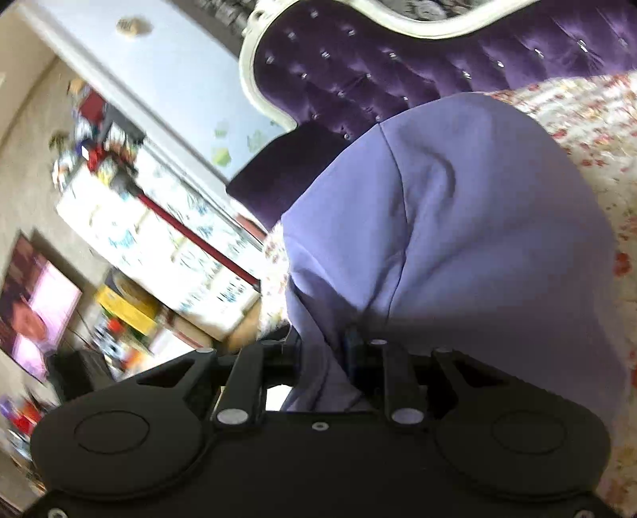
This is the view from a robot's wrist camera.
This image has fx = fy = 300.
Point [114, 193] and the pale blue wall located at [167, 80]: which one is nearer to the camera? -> pale blue wall located at [167, 80]
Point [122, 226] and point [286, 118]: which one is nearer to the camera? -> point [286, 118]
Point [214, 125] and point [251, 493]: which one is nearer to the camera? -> point [251, 493]
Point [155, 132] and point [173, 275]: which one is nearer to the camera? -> point [155, 132]
